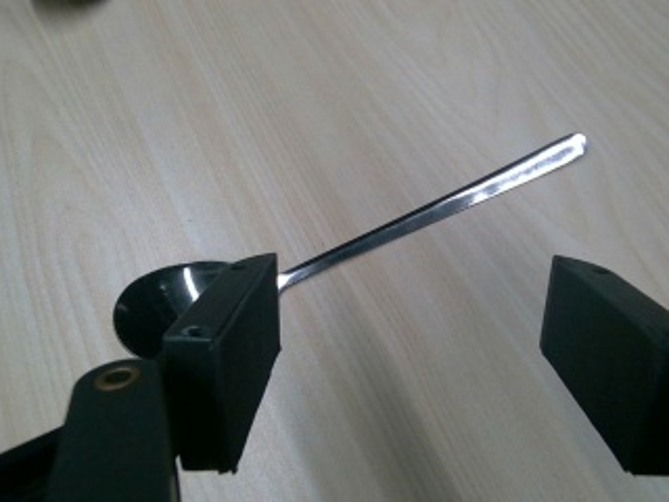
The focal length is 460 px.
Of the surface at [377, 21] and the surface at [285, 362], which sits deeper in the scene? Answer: surface at [377, 21]
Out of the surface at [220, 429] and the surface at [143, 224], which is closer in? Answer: surface at [220, 429]
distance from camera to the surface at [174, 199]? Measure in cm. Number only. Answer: 18
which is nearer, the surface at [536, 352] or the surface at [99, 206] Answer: surface at [536, 352]
